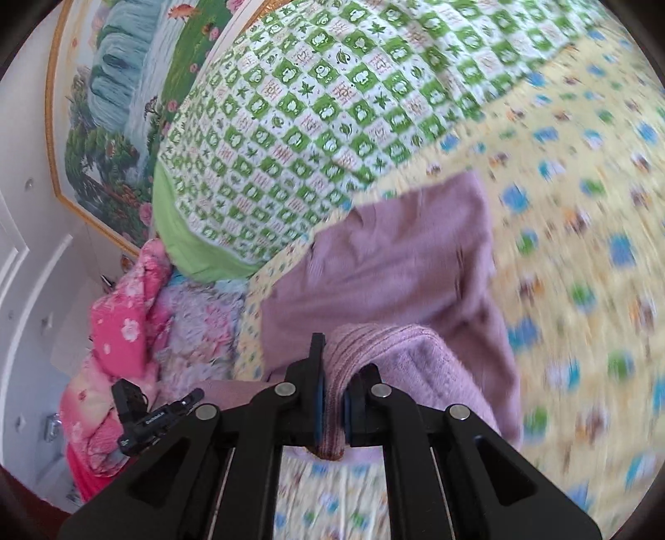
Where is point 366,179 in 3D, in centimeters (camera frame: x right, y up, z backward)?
(7.0, 18.4, -46.7)

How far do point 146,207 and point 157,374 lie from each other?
0.81 m

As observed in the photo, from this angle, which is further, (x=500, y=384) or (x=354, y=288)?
(x=354, y=288)

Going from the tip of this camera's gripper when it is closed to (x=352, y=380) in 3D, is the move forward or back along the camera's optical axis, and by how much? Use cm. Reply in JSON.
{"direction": "back", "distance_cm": 4.0}

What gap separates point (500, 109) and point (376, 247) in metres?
0.31

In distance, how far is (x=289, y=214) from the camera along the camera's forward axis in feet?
1.86

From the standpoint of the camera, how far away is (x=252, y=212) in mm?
568

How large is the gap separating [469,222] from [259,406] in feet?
0.93

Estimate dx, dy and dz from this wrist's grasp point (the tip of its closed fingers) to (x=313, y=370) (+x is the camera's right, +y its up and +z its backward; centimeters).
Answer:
(-0.8, 0.0, 3.7)

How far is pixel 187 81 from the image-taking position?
0.51m

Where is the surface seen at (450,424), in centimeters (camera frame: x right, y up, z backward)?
(3.5, -4.4, -6.0)

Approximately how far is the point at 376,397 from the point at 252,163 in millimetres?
496

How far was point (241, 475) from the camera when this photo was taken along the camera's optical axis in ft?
0.14

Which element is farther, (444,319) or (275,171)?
(275,171)

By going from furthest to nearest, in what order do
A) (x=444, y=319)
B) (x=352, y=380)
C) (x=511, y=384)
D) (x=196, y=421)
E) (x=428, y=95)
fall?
(x=428, y=95) > (x=444, y=319) > (x=511, y=384) > (x=352, y=380) > (x=196, y=421)

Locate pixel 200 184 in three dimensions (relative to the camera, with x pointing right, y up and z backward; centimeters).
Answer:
(-30.4, 21.3, -52.4)

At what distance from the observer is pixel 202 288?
31.45 inches

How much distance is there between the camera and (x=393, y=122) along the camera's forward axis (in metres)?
0.37

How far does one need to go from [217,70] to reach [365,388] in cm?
58.8

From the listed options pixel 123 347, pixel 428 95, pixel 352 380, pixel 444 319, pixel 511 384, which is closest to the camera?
pixel 352 380

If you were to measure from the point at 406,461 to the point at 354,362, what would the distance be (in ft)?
0.16

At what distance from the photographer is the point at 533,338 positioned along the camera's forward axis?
0.17 meters

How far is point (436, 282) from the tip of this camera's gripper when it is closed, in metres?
0.20

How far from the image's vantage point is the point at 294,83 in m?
0.34

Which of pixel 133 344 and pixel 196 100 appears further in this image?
pixel 133 344

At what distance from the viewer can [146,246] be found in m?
0.74

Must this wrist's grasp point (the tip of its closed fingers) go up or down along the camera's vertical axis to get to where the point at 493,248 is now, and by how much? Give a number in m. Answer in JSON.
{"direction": "up", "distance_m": 0.066}
